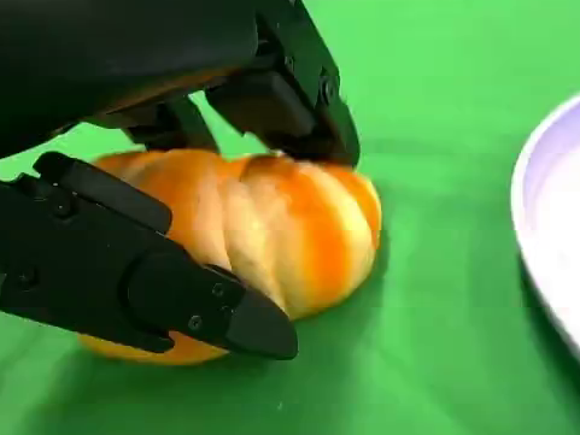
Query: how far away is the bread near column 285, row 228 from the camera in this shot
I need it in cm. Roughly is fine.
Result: It's 13cm away.
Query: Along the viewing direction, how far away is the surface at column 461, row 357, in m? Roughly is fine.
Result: Roughly 0.13m.
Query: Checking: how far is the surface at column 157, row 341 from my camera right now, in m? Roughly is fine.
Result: 0.10m, roughly.
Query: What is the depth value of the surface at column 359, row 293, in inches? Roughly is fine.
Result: 6in, roughly.
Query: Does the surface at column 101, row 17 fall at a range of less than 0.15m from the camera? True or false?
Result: true
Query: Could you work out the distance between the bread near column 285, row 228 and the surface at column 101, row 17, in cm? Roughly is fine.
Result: I'd say 8cm.
